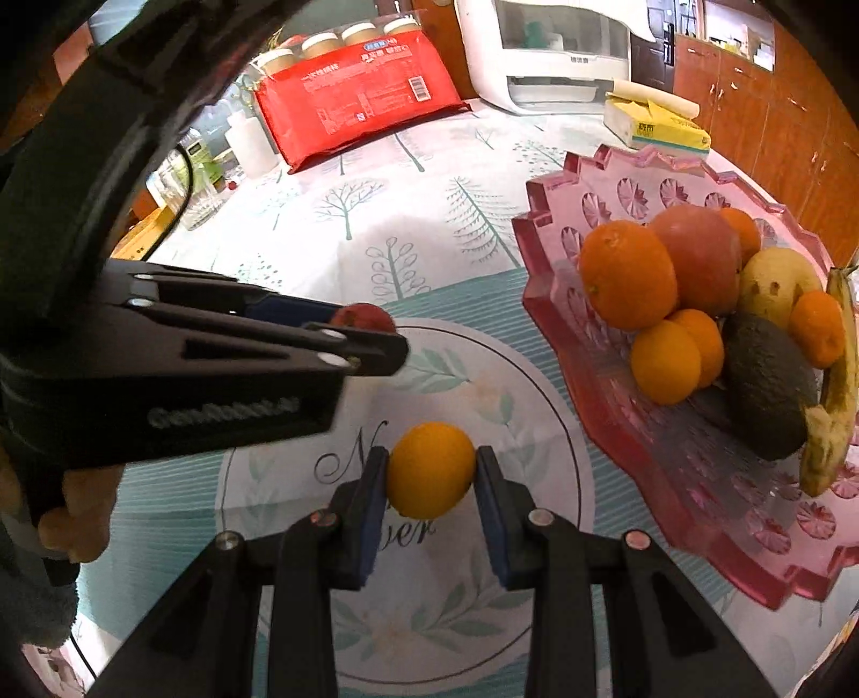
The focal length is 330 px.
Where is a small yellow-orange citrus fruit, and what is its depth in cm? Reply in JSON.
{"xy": [431, 470], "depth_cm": 10.5}
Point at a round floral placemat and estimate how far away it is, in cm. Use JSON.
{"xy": [543, 407], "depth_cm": 15.5}
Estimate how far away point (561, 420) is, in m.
0.15
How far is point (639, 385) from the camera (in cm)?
11.5
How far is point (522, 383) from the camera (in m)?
0.16
